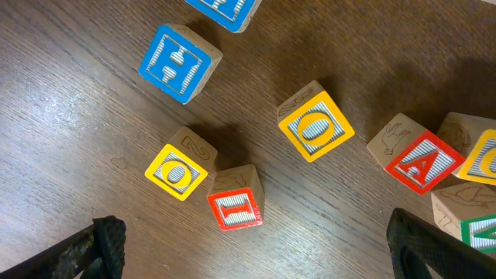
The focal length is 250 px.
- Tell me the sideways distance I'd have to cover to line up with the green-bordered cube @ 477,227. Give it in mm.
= right: 136
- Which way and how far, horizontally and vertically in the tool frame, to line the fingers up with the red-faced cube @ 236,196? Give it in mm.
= left: 7, then down: 28
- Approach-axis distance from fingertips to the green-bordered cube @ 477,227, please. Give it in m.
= 0.04
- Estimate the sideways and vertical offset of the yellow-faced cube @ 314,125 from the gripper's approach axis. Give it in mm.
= right: 35, then up: 21
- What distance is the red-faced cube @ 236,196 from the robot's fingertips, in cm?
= 6
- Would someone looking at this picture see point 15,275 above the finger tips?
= no
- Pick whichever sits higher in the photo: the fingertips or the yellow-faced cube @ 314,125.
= the yellow-faced cube @ 314,125
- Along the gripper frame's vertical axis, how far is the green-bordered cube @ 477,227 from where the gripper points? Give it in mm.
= down: 39
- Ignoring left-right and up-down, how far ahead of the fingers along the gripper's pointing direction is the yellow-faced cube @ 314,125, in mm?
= 52
